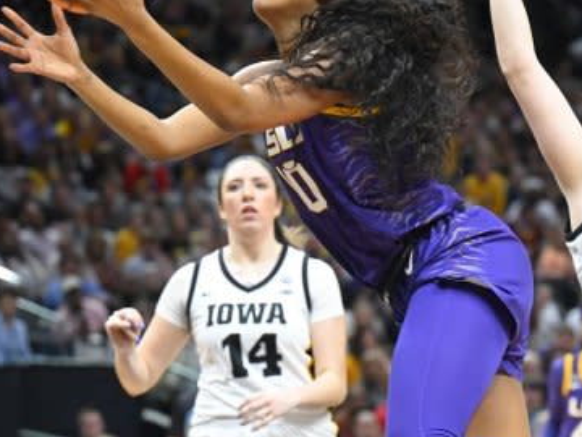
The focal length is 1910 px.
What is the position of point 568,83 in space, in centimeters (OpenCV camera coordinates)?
(358, -174, 2463)

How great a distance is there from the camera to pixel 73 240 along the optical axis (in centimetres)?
1727

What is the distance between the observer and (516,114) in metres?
24.1

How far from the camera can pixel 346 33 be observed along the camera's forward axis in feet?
17.9

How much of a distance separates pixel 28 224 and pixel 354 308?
3.02 m

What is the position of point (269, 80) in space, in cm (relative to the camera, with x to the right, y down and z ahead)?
(-6, -38, 526)

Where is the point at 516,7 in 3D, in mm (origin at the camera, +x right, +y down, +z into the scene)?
(670, -626, 5683)

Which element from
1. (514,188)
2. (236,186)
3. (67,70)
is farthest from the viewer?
(514,188)

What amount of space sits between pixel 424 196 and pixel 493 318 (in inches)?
17.1

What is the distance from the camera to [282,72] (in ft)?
17.5

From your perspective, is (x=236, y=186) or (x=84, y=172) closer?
(x=236, y=186)

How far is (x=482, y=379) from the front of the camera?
17.2ft

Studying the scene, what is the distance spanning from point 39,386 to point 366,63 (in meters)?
10.0

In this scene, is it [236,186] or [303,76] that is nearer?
[303,76]

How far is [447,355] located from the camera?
5194 millimetres

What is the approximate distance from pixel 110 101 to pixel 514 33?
1.29m

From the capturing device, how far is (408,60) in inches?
218

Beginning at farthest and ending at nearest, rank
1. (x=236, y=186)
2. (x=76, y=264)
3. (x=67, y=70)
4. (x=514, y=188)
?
(x=514, y=188), (x=76, y=264), (x=236, y=186), (x=67, y=70)

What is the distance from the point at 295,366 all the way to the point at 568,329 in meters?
8.26

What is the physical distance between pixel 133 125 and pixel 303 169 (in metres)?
0.59

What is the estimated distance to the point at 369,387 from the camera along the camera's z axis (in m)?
15.1

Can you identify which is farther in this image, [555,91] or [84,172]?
[84,172]

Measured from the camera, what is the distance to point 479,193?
67.4 ft
